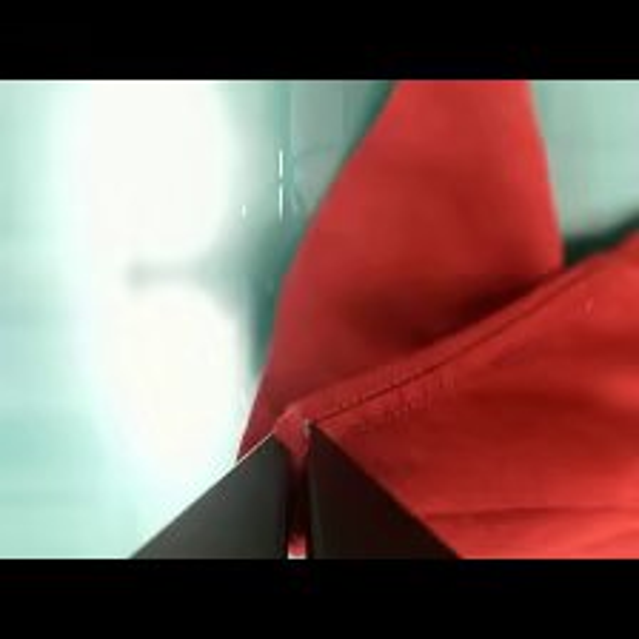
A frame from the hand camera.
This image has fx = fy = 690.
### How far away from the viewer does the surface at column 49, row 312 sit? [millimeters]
The depth is 217 millimeters.

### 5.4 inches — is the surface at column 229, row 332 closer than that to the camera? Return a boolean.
False

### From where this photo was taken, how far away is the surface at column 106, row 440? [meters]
0.231 meters, roughly.

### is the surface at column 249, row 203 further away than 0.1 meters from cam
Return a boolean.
True

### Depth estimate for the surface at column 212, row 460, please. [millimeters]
Roughly 238 millimeters from the viewpoint.

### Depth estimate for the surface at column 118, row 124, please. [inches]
Roughly 7.7 inches from the viewpoint.

